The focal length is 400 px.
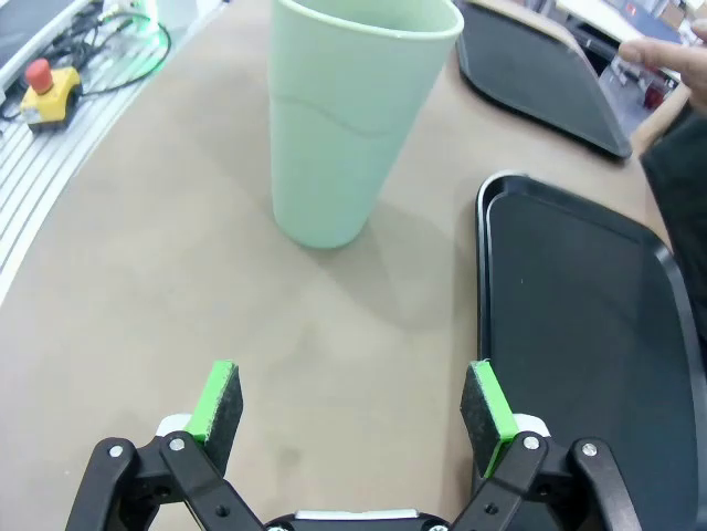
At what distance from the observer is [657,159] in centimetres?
46.2

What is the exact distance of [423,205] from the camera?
1.017ft

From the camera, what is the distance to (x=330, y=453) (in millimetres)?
208

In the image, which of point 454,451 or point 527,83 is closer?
point 454,451

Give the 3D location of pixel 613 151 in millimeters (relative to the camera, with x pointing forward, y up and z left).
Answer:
(417, 158, -331)

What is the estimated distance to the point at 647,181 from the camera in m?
0.430

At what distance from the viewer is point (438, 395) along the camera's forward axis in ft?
0.775

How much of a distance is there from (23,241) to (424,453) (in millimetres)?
490

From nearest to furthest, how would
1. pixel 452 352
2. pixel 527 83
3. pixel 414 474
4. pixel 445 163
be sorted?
pixel 414 474 < pixel 452 352 < pixel 445 163 < pixel 527 83

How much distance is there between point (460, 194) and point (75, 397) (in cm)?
32.3

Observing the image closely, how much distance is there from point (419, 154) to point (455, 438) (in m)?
0.236

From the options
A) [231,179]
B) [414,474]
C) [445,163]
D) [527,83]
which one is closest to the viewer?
[414,474]

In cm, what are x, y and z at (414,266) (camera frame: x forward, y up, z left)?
(28.0, 0.6, -4.3)

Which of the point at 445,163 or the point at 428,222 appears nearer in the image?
the point at 428,222

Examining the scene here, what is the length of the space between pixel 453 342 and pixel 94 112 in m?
0.586

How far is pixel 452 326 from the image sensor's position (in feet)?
0.859

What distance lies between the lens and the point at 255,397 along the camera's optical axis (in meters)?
0.216

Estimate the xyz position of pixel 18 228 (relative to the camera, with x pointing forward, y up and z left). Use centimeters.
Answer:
(36.9, 5.8, 42.2)

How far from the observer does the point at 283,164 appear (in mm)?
214

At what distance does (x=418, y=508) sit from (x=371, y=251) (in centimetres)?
17.1

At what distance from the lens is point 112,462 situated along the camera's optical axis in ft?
0.246

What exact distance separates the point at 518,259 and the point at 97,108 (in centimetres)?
60.2

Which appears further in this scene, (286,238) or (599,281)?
(599,281)
